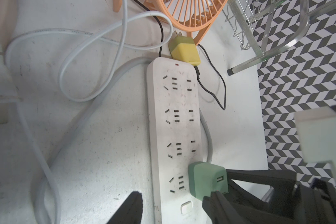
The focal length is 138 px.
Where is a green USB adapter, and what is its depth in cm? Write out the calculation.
Position in the image: (205, 178)
Endpoints: (188, 182), (227, 178)
Size in pixels = √((227 − 188)² + (182 − 178)²) = 39 px
Actual size ≈ 5.2 cm
Distance from the camera = focal length × actual size / size in pixels = 138 × 5.2 / 39 = 18.4 cm
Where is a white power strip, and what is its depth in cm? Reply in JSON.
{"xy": [173, 116], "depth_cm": 20.0}
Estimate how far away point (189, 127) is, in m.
0.21
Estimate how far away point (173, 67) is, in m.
0.21
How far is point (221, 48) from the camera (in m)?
0.40
